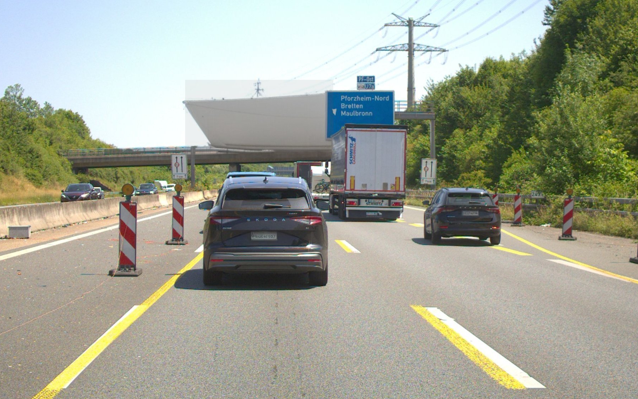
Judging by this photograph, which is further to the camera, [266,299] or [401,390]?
[266,299]

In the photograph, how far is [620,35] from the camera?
70.4 meters

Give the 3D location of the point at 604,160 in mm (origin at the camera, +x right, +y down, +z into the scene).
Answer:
(11847, -1619, 50685)

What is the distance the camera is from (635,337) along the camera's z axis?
12.5 m

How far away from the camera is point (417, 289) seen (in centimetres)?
1768

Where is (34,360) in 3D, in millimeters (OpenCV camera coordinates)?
(-2386, 1340, 10209)

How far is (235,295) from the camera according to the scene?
651 inches

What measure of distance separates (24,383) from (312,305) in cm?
632

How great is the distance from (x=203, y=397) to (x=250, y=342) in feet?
9.21

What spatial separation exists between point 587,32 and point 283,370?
73269 mm

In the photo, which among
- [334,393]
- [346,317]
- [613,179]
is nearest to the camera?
[334,393]

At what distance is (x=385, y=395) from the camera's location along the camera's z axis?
28.7 ft

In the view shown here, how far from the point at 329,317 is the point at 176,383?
15.4 ft

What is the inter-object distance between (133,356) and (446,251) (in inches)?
691

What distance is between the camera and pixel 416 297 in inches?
643

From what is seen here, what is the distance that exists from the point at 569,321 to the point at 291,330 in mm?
3433

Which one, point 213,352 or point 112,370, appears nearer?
point 112,370

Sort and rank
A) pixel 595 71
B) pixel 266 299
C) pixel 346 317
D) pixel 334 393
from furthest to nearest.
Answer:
pixel 595 71 > pixel 266 299 > pixel 346 317 > pixel 334 393

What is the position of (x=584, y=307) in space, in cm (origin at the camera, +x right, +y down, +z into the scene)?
(335, 136, 1544)

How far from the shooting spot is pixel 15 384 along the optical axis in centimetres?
909

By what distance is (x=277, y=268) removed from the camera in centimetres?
1676

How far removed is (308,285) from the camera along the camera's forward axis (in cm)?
1807

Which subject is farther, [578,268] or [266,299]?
[578,268]
